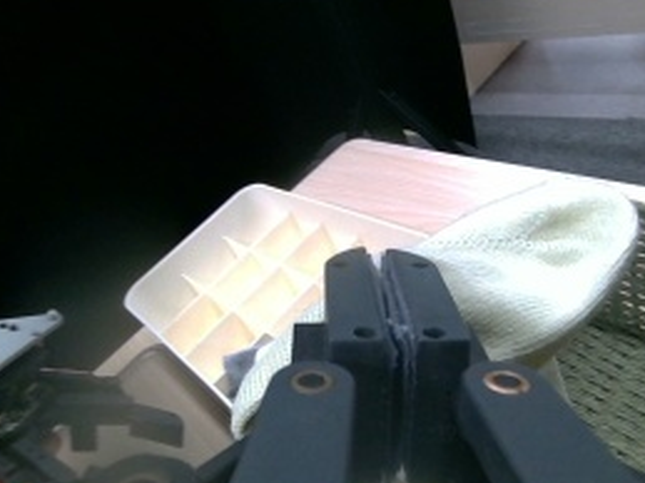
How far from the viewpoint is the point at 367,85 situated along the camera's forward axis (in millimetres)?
1659

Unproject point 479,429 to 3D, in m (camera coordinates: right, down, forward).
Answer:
(0.018, 0.022, 0.063)

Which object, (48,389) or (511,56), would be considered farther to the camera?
(511,56)

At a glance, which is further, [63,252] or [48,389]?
[63,252]

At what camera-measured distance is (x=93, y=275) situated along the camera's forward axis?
1.347 metres

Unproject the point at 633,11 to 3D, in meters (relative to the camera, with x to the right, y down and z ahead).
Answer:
(0.789, -0.583, 1.371)

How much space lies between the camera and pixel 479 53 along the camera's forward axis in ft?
6.303

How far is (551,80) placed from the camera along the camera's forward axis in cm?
182.9

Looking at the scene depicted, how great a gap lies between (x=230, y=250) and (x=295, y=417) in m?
0.556

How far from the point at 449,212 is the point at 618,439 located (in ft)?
0.920

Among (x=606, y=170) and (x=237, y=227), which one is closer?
(x=237, y=227)

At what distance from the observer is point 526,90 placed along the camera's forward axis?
1.856 meters

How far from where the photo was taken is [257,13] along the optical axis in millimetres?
1472

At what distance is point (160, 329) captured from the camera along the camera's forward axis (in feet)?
1.716

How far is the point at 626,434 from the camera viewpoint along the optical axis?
32.3cm

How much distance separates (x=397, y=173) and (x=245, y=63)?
972 millimetres

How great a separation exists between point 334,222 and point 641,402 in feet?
0.973

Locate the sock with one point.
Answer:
[534,260]
